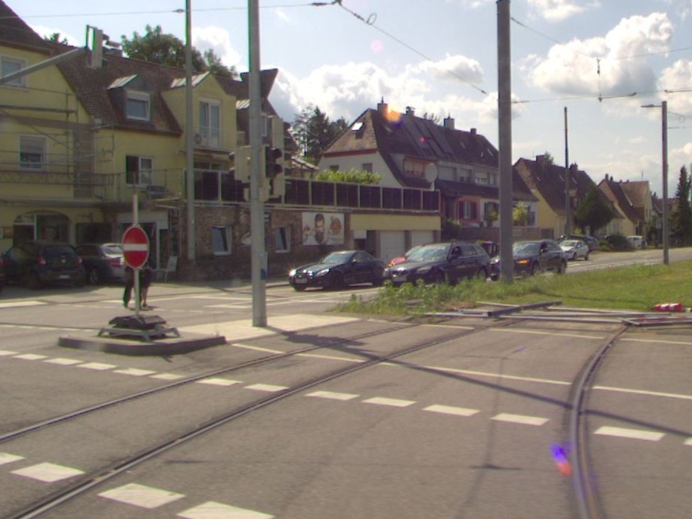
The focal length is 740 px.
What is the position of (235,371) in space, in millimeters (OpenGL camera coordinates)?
(-1236, -1246, -8982)

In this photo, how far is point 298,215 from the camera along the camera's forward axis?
35.3 metres

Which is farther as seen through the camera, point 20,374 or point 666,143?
point 666,143

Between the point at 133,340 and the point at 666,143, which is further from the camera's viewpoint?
the point at 666,143

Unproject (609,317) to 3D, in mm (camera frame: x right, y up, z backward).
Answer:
(5362, -1151, -14531)

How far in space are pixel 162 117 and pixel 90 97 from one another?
327 cm

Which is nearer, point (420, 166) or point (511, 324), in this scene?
point (511, 324)

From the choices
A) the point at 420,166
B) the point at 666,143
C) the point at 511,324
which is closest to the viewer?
the point at 511,324

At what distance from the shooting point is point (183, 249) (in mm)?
30409

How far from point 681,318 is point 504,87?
36.3 feet

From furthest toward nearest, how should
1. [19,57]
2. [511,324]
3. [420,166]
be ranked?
1. [420,166]
2. [19,57]
3. [511,324]

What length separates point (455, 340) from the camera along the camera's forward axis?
1155 cm

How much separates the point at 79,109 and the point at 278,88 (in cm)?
2177

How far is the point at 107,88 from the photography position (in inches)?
1390

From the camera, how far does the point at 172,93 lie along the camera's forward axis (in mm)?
37104

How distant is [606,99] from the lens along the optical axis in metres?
20.5

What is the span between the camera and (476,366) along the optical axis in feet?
29.4

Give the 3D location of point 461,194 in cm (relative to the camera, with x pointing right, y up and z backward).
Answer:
(916, 487, -5772)

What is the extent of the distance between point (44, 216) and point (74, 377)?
29.1 meters

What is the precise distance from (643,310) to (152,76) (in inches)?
1142

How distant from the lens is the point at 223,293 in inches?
946

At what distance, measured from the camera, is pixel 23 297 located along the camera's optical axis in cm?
2333

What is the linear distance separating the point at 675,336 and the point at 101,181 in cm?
2689
